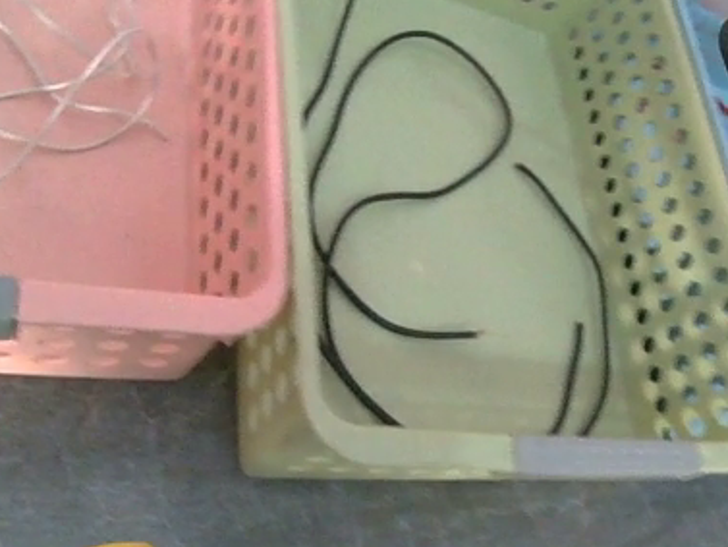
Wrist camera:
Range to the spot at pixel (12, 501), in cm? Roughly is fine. Approximately 23 centimeters.
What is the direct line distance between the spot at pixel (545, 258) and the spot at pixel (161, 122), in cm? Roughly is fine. I get 19 centimeters.
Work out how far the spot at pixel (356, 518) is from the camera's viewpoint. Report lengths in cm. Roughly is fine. I'd estimate 28 centimeters.
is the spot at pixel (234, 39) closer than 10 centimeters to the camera no
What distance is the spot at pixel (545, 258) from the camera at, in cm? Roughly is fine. The spot at pixel (545, 258) sits about 37 centimeters away.
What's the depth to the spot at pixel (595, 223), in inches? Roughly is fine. Depth: 15 inches.
